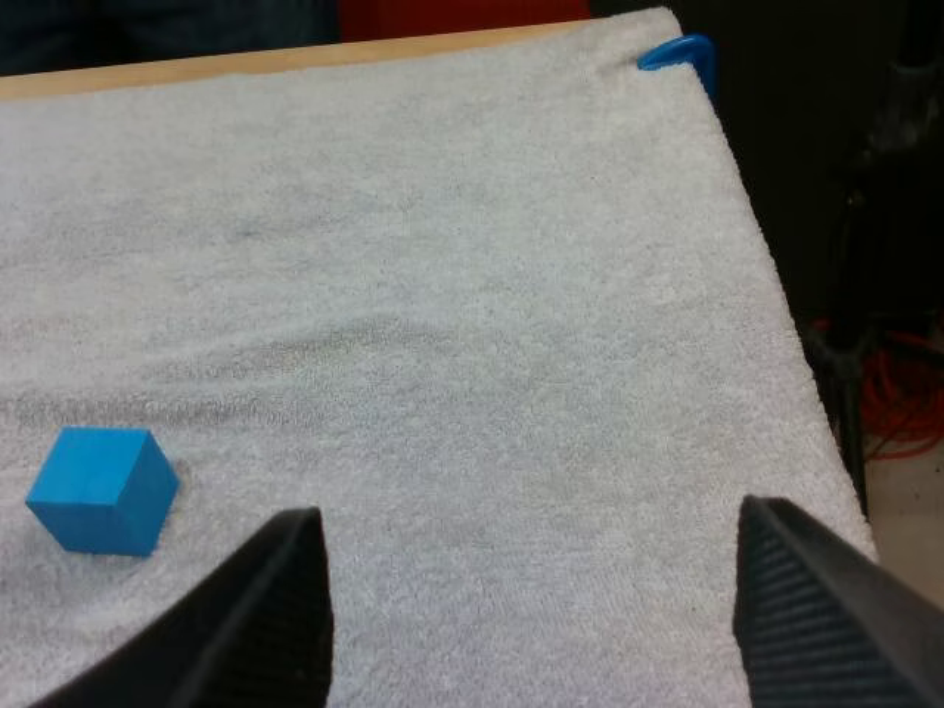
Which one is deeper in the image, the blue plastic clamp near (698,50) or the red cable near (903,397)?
The red cable

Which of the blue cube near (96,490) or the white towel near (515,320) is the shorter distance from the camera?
The blue cube

